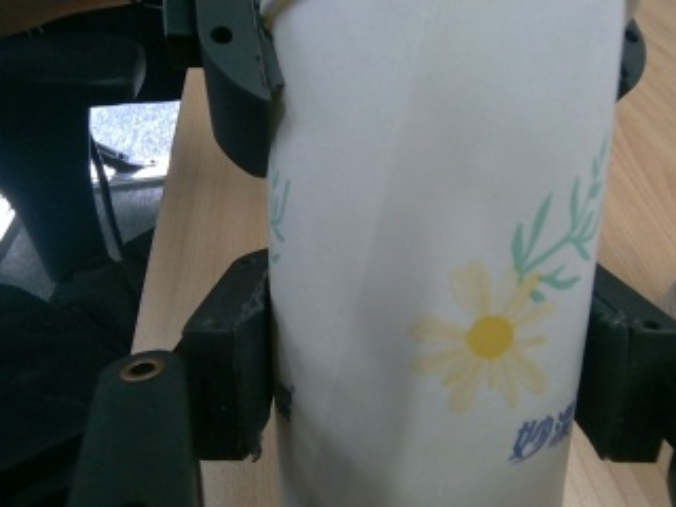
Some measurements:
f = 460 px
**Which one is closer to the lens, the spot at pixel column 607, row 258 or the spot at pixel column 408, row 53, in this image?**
the spot at pixel column 408, row 53

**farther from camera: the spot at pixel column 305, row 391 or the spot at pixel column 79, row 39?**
the spot at pixel column 79, row 39

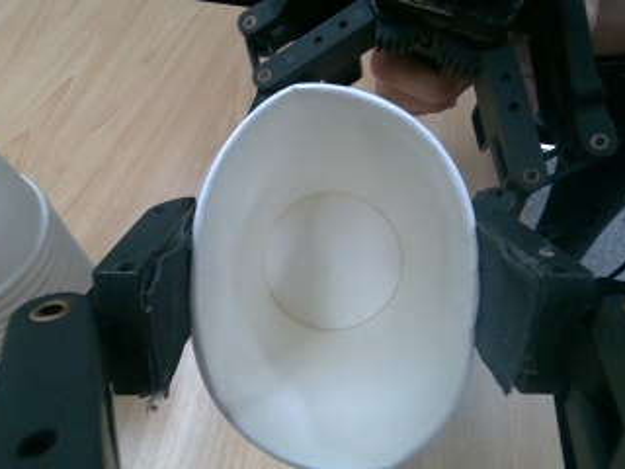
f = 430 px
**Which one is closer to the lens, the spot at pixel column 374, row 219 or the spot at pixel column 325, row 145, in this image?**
the spot at pixel column 325, row 145

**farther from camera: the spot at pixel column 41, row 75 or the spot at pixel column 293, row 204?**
the spot at pixel column 41, row 75

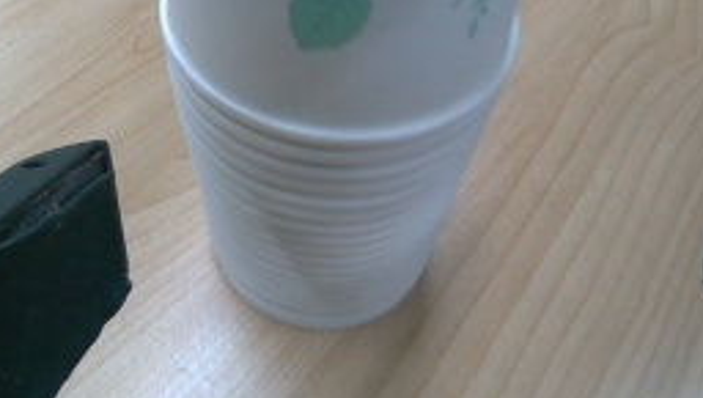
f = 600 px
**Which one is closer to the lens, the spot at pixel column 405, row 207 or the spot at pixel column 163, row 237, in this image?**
the spot at pixel column 405, row 207

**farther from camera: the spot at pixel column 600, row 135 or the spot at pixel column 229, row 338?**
the spot at pixel column 600, row 135

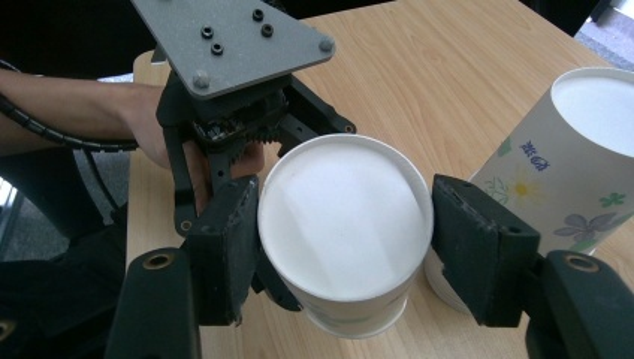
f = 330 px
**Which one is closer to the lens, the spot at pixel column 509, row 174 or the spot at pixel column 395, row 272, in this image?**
the spot at pixel column 395, row 272

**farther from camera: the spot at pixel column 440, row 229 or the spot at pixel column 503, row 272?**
the spot at pixel column 440, row 229

